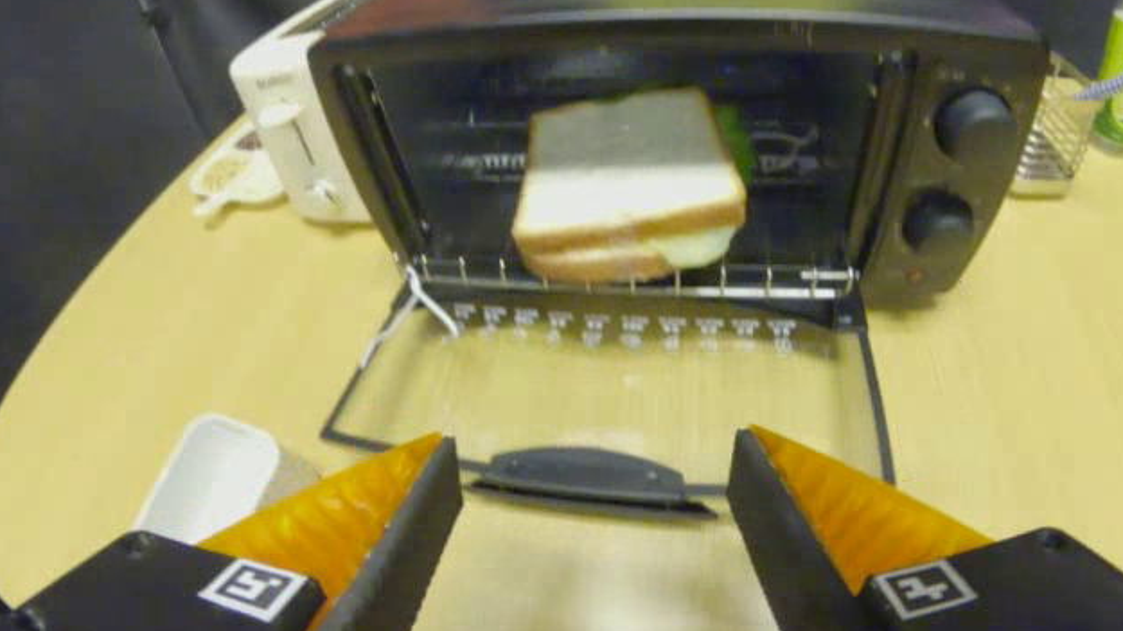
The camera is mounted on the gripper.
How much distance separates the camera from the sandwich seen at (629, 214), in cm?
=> That's 23.4 centimetres.
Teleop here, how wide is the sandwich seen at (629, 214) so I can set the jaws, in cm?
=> Around 9.4 centimetres, I'd say.
